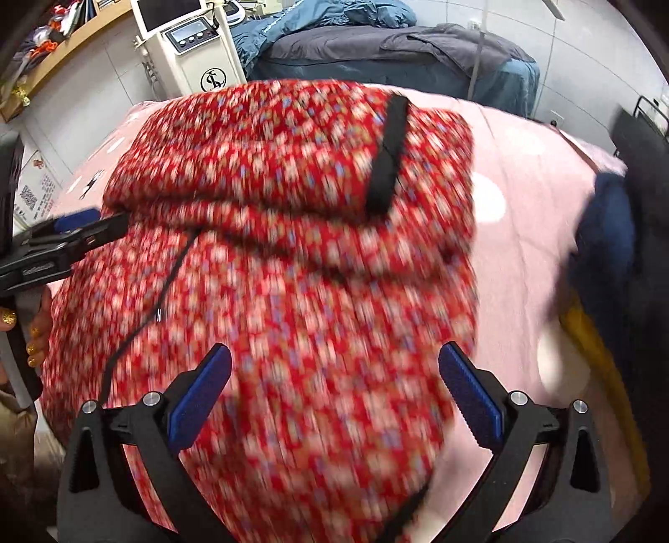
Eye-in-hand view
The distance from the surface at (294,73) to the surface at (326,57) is 28.1 cm.
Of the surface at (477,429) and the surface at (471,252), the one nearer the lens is the surface at (477,429).
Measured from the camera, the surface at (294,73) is 105.5 cm away.
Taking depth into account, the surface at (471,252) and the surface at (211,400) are 23.1 cm apart.
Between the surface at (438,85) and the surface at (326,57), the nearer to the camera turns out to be the surface at (438,85).
